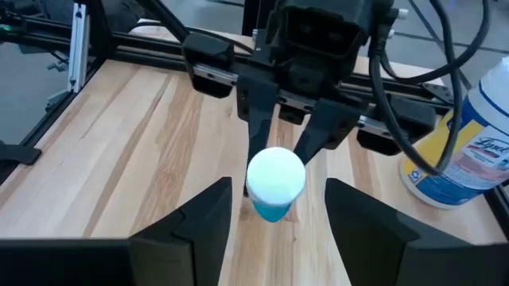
What would it take, sideways and vertically, for the arm to point at the white cap located at <275, 176>? Give it in cm. -> Left: 0.3 cm, up: 1.0 cm.
distance camera the white cap located at <275, 176>
Give it in cm. -> Around 9.8 cm.
